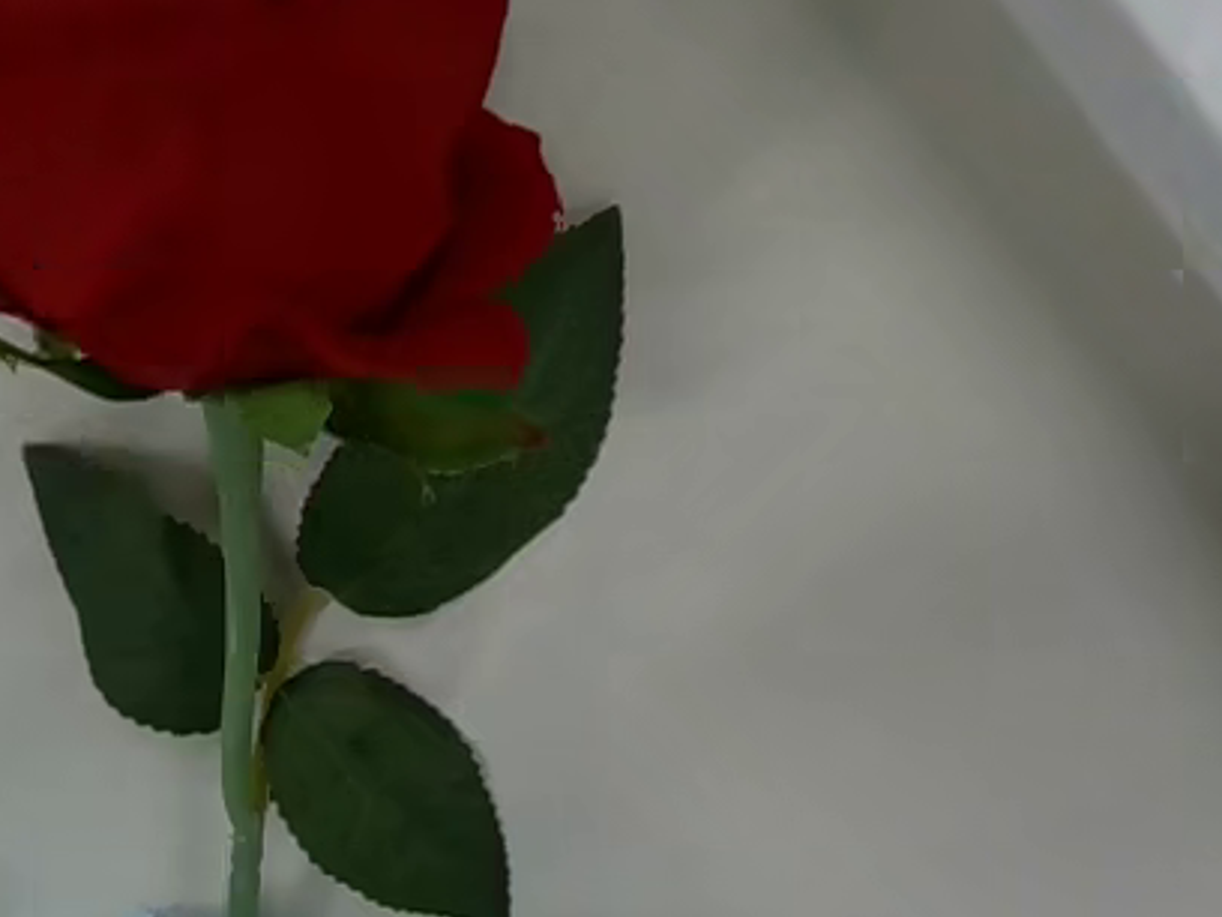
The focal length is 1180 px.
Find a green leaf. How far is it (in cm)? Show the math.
Position in the image: (372, 783)
Endpoints: (280, 689), (507, 916)
Apparent span = √((507 − 280)² + (916 − 689)²) = 321 px
Actual span ≈ 6.0 cm
Depth = focal length × actual span / apparent span = 1180 × 6.0 / 321 = 22.1 cm
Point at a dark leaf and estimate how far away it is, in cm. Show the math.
Position in the image: (148, 603)
Endpoints: (107, 465), (194, 733)
Apparent span = √((194 − 107)² + (733 − 465)²) = 282 px
Actual span ≈ 4.7 cm
Depth = focal length × actual span / apparent span = 1180 × 4.7 / 282 = 19.7 cm
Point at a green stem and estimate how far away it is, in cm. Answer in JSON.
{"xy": [229, 457], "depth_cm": 16.5}
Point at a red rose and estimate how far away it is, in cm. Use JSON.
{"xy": [157, 91], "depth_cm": 11.5}
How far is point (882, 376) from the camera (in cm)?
18.4
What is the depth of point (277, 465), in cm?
19.7
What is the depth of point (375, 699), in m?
0.202
